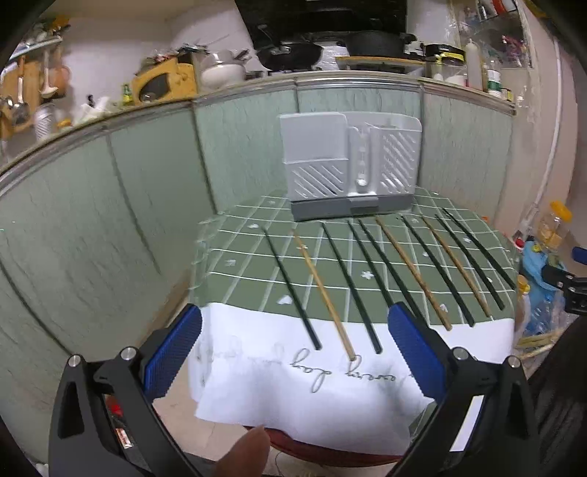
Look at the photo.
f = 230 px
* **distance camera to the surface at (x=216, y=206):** 1047 mm
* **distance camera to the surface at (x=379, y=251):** 310 mm
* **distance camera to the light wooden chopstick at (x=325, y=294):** 260 mm
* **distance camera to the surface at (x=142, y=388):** 49 mm
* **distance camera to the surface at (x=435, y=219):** 375 mm
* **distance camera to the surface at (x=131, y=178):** 554 mm
